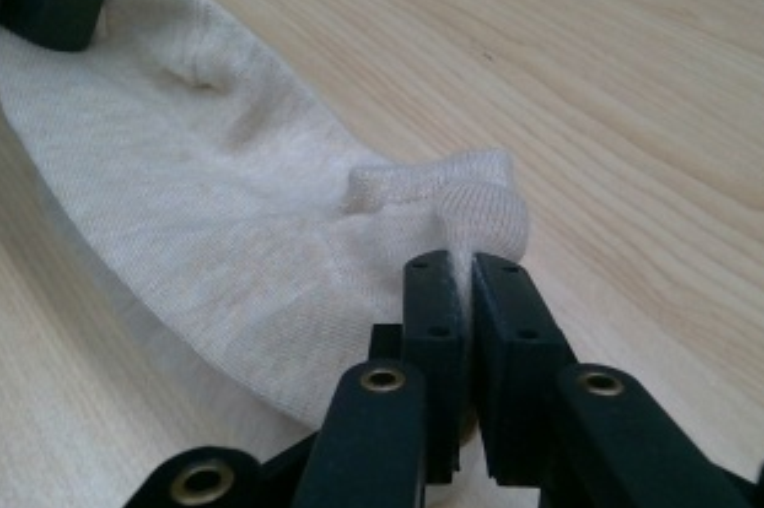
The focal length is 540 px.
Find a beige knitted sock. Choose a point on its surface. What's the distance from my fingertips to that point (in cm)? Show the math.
Where the fingertips would meet: pixel (458, 310), depth ≈ 11.2 cm
Beige knitted sock: pixel (246, 224), depth ≈ 11.5 cm
Ahead = object depth - fingertip depth = 11.5 - 11.2 = 0.3 cm
Right of the fingertips ≈ -4.6 cm
Down from the fingertips ≈ -1.8 cm
Straight-line distance = sqrt(ahead^2 + right^2 + down^2) = sqrt(0.3^2 + (-4.6)^2 + (-1.8)^2) = 4.9 cm
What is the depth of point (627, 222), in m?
0.189
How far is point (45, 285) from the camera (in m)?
0.160
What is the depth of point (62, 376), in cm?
14.5
